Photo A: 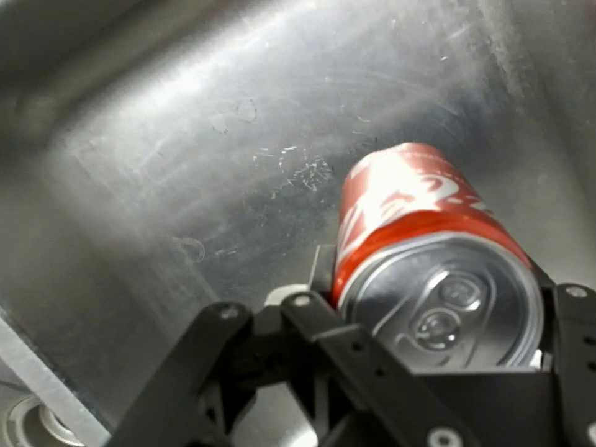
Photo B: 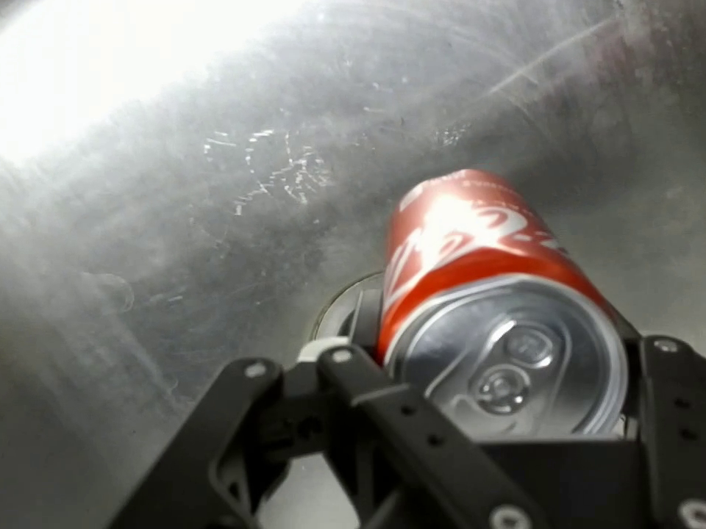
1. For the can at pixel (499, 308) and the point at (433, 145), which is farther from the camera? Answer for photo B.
point at (433, 145)
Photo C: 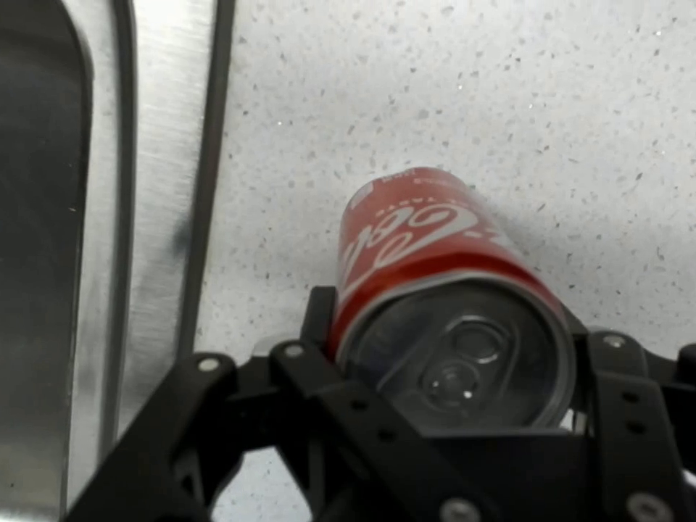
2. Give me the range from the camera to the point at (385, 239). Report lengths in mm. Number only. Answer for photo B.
273
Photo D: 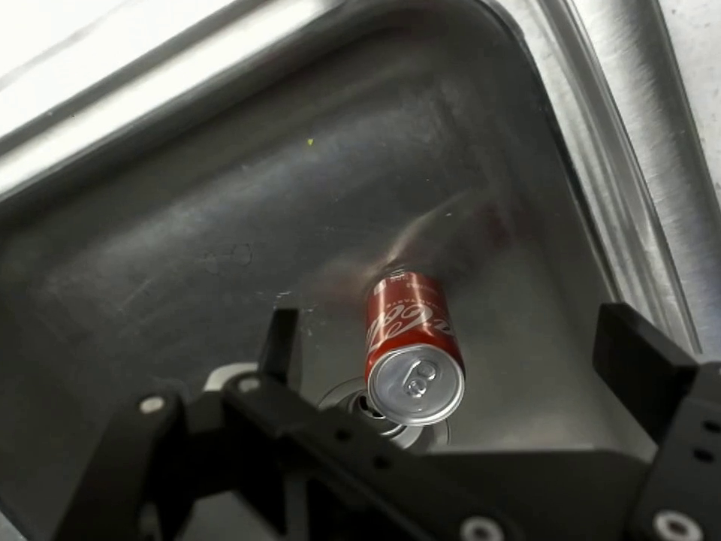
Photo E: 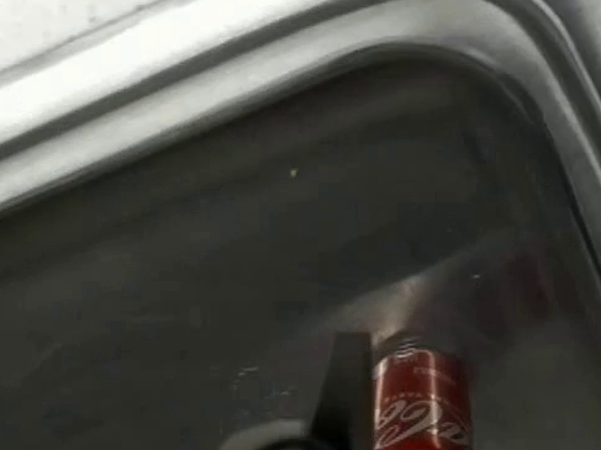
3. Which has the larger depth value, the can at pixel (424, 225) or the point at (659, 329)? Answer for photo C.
point at (659, 329)
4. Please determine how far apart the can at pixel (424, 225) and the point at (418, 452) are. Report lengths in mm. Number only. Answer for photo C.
74
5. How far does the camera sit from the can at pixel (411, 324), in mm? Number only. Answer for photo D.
320
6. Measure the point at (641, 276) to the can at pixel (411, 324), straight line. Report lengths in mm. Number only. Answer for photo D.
121
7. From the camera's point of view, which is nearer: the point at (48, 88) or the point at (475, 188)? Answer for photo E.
point at (48, 88)
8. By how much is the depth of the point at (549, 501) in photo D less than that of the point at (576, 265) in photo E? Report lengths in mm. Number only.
252
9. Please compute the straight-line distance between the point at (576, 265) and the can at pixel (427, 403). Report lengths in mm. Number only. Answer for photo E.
115
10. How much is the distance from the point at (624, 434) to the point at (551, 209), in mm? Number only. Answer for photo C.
148
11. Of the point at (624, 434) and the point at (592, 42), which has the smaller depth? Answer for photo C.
point at (624, 434)
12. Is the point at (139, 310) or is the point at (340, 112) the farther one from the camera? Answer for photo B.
point at (139, 310)
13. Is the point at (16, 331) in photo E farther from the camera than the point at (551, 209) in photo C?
Yes.
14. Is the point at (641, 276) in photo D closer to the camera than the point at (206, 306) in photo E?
Yes.
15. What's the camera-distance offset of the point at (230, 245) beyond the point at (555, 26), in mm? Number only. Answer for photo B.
58
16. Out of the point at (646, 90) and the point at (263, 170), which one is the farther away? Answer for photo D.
point at (263, 170)
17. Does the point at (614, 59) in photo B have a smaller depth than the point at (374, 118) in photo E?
Yes.
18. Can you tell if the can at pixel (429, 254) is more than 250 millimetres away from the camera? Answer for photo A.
No.
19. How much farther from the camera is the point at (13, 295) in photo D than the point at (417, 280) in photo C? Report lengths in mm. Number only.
247
